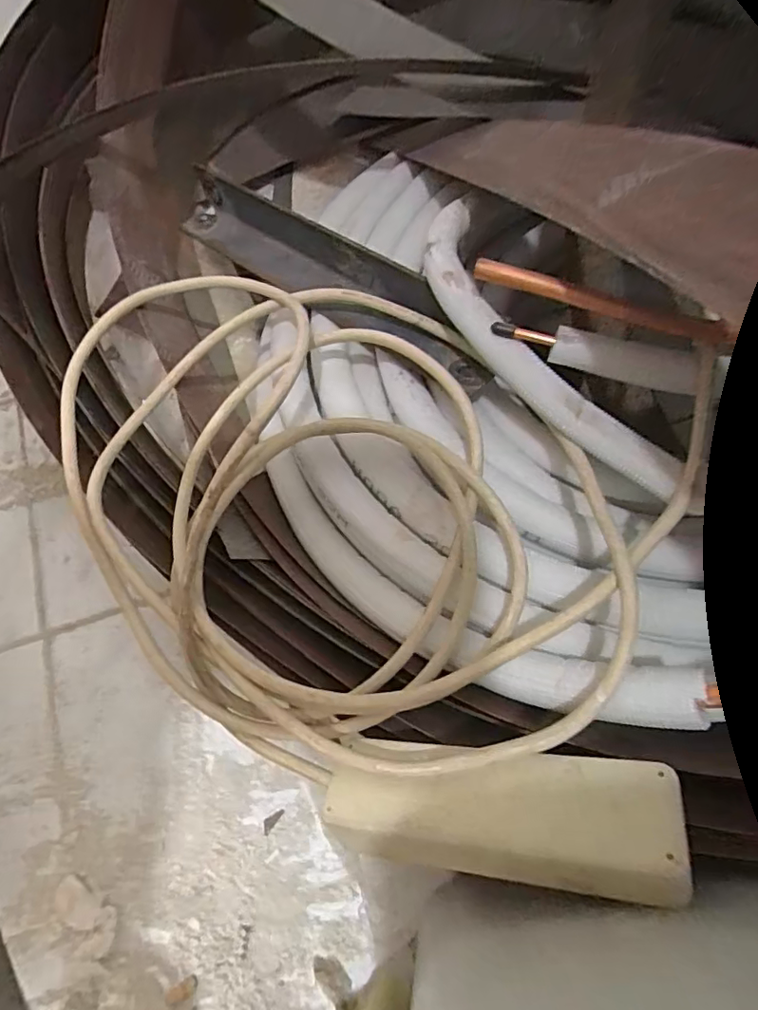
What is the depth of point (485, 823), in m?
0.292
